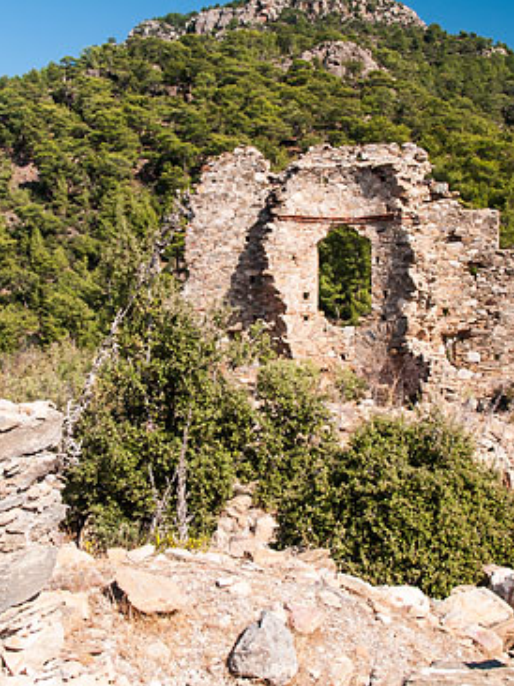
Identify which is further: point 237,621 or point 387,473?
point 387,473

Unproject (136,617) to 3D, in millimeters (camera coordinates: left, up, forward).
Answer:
(780, -1773, 4949)

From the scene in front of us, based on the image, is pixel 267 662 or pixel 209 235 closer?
pixel 267 662

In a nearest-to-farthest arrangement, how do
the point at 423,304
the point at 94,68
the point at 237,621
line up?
the point at 237,621 < the point at 423,304 < the point at 94,68

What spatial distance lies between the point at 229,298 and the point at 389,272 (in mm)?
2965

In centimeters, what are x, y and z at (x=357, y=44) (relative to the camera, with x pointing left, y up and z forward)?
(-638, 1901, 4806)

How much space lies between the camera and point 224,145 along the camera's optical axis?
33.0 meters

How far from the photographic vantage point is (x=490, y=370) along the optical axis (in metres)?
13.9

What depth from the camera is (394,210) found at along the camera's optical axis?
13247mm

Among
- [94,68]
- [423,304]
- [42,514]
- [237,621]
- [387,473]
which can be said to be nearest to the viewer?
[42,514]

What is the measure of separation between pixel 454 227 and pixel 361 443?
8.41 meters

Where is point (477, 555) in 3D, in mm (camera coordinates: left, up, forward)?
(-1910, -1841, 6585)

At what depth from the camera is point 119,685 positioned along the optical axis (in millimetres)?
4510

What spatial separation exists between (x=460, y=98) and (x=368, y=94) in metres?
5.39

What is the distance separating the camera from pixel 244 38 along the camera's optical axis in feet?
158

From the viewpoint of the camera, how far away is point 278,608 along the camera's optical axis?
5.28 metres

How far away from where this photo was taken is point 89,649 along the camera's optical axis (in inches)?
180

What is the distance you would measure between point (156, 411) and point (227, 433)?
2.53 feet

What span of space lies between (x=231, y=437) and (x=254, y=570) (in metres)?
1.85

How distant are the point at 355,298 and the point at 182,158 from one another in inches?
468

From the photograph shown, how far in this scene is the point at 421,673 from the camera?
3.48m

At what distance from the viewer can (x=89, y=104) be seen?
39.9 m

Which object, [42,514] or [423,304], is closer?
[42,514]
